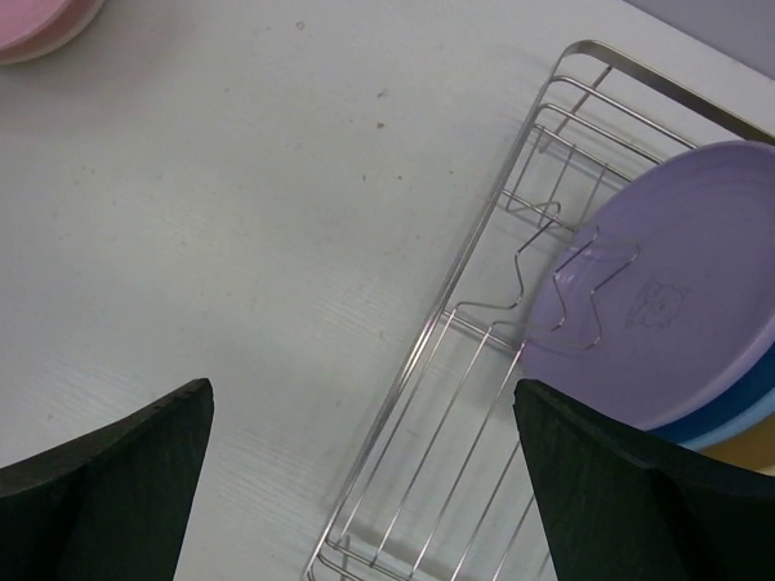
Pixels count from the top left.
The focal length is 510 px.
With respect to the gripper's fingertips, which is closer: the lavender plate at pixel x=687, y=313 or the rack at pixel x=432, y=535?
The lavender plate
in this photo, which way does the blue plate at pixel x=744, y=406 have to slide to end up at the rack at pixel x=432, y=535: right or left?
Left
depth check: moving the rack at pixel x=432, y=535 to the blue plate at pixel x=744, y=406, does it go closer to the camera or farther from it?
Closer
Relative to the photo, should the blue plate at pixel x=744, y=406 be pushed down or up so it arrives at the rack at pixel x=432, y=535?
Down
